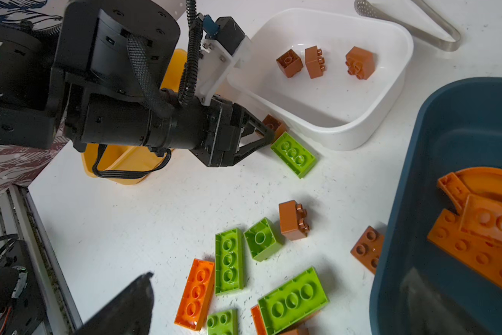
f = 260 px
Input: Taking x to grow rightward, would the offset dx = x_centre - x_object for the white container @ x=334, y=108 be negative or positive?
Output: negative
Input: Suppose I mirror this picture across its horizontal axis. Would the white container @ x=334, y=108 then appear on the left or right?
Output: right
